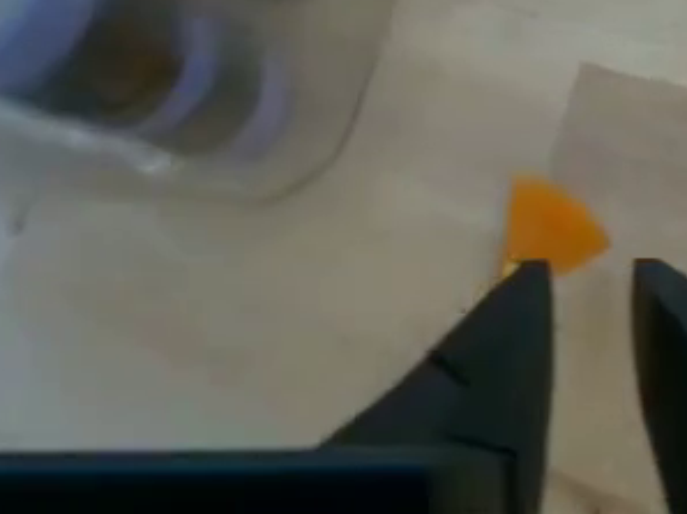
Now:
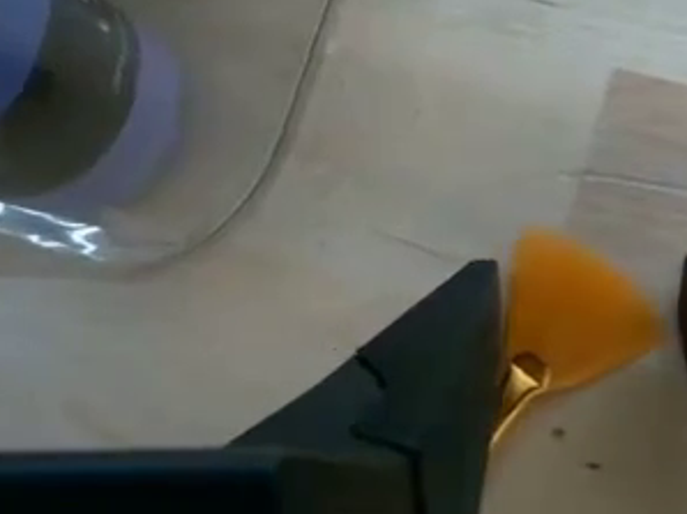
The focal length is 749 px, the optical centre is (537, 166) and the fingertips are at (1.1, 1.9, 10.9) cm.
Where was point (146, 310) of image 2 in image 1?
[267, 227]
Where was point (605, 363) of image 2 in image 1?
[572, 260]
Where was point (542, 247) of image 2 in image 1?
[532, 189]
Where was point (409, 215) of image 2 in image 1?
[439, 163]
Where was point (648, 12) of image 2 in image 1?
[605, 20]
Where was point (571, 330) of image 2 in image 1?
[550, 242]
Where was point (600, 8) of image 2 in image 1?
[571, 17]
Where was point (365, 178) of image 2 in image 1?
[410, 138]
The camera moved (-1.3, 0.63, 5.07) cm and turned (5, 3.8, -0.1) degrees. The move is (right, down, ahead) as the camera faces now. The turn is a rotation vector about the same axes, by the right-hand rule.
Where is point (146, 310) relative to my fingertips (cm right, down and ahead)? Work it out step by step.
Same point in image 1: (267, 227)
Lens distortion: small
With the camera's turn undone = (267, 227) rotated by (-5, -3.8, 0.1) degrees = (206, 295)
Parallax in x = 206 - 146 = 60 px
Pixels from centre = 206 - 537 = -331 px
Depth = (focal length × move right - pixels from centre × move ahead) / parallax = (749 × (-1.3) - (-331) × 5.07) / 60 = (-973.7 - (-1678.17)) / 60 = 704.47 / 60 = 11.7 cm
Right of the camera = (x - centre x) × depth / focal length = (146 - 537) × 11.7 / 749 = -6.1 cm
Down from the camera = (y - centre y) × depth / focal length = (310 - 166) × 11.7 / 749 = 2.2 cm
Offset = (right, down, depth) - fingertips = (-6.1, 2.2, 11.7) - (1.1, 1.9, 10.9) = (-7.2, 0.3, 0.8) cm
Would closing now pinch that exact spot? no
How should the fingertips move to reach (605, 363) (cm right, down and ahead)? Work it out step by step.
Same point in image 1: (572, 260)
Lens distortion: small
With the camera's turn undone = (572, 260) rotated by (-5, -3.8, 0.1) degrees = (522, 327)
Parallax in x = 522 - 605 = -83 px
Pixels from centre = 522 - 537 = -15 px
Depth = (focal length × move right - pixels from centre × move ahead) / parallax = (749 × (-1.3) - (-15) × 5.07) / (-83) = (-973.7 - (-76.05)) / (-83) = -897.65 / (-83) = 10.8 cm
Right of the camera = (x - centre x) × depth / focal length = (605 - 537) × 10.8 / 749 = 1.0 cm
Down from the camera = (y - centre y) × depth / focal length = (363 - 166) × 10.8 / 749 = 2.8 cm
Offset = (right, down, depth) - fingertips = (1.0, 2.8, 10.8) - (1.1, 1.9, 10.9) = (-0.1, 0.9, -0.1) cm
Would closing now pinch that exact spot? yes
